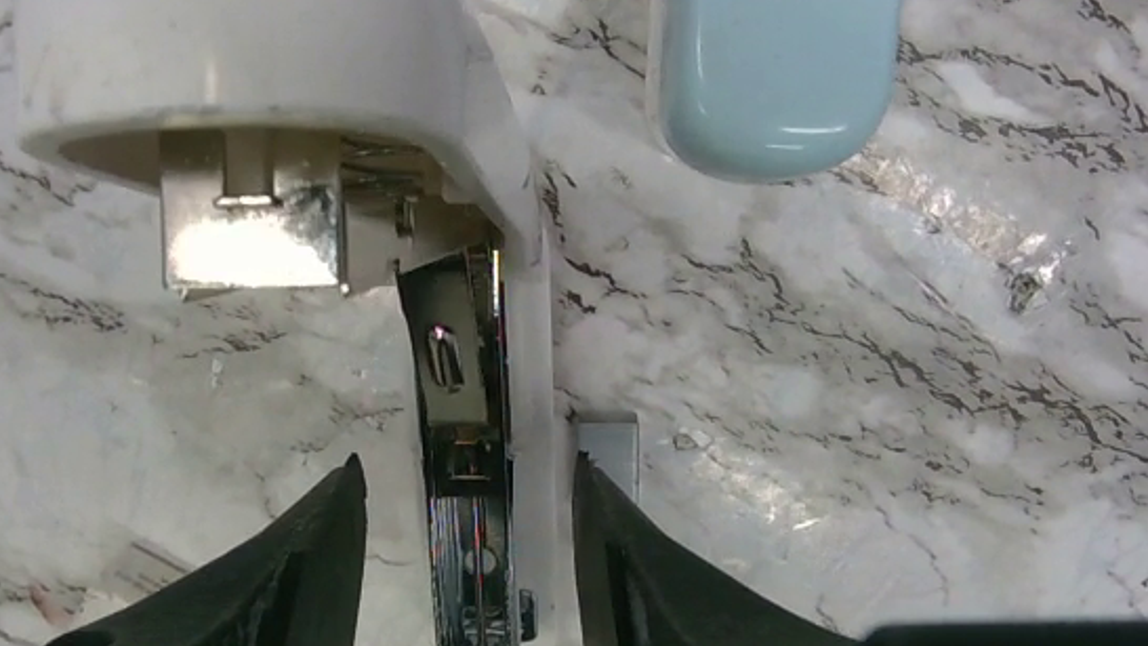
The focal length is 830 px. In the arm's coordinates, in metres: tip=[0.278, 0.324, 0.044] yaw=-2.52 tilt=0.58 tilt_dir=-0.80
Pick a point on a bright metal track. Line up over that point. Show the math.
Bright metal track: pixel (461, 499)
Spot straight below the gripper: (468, 486)
Gap right in the image ≈ -0.001 m
Gap up in the image ≈ -0.001 m
Image right, in the arm's axes = (cos(yaw), sin(yaw)) = (cos(-2.52), sin(-2.52)) = (-0.813, -0.582)
Image up, in the arm's axes = (-sin(yaw), cos(yaw)) = (0.582, -0.813)
Move = gap right × image right + gap up × image up = -0.001 × (-0.813, -0.582) + (-0.001) × (0.582, -0.813) = (0.000, 0.001) m
Target = tip + move = (0.278, 0.324) + (0.000, 0.001) = (0.278, 0.325) m
Distance to move = √(0.000² + 0.001²) = 0.001 m
Lined up before the move (within 0.02 m)? 0.001 < 0.02, so yes
